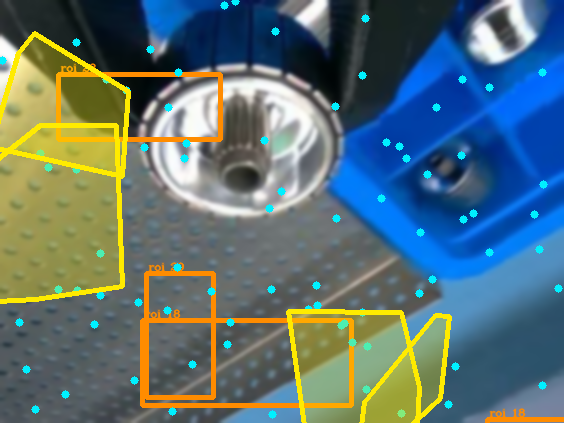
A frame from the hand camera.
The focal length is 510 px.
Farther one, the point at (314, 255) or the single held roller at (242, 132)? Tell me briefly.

That would be the point at (314, 255).

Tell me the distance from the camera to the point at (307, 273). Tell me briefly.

It's about 0.315 m away.

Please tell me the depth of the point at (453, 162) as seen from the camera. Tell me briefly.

0.228 m, roughly.

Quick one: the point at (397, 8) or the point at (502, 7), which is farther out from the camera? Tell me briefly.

The point at (502, 7), it's more distant.

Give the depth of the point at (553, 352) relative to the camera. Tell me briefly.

The camera is 0.431 m from the point at (553, 352).

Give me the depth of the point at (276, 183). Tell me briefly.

0.097 m or so.

